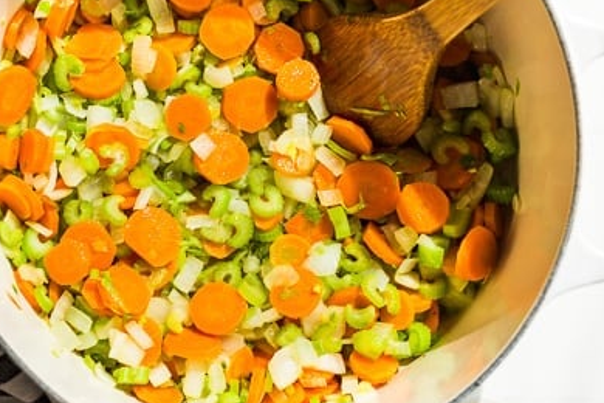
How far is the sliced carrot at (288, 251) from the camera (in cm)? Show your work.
Opposite edges: (269, 249), (310, 249)
Actual size ≈ 1.9 cm
Size in the image = 310 - 269 = 41 px
Focal length ≈ 1500 px
Depth = focal length × actual size / size in the image = 1500 × 1.9 / 41 = 69.5 cm
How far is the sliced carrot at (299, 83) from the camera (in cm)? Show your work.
Opposite edges: (274, 81), (320, 81)
Actual size ≈ 2.2 cm
Size in the image = 320 - 274 = 46 px
Depth = focal length × actual size / size in the image = 1500 × 2.2 / 46 = 71.7 cm
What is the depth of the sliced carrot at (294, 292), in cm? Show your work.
Opposite edges: (294, 266), (294, 319)
Actual size ≈ 2.4 cm
Size in the image = 319 - 266 = 53 px
Depth = focal length × actual size / size in the image = 1500 × 2.4 / 53 = 67.9 cm
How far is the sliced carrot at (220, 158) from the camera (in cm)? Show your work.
Opposite edges: (192, 158), (250, 158)
Actual size ≈ 2.7 cm
Size in the image = 250 - 192 = 58 px
Depth = focal length × actual size / size in the image = 1500 × 2.7 / 58 = 69.8 cm
